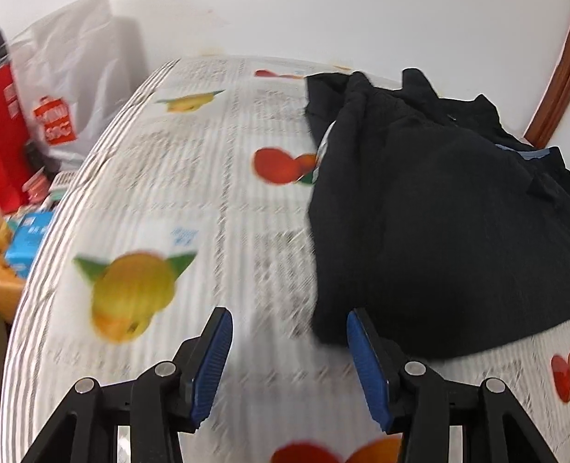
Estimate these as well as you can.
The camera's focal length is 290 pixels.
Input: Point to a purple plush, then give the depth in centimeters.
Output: I can't tell, because I don't see any purple plush.
Input: Find the table. Give the pixel, then the depth in centimeters.
Output: <202, 197>, 20.5 centimeters
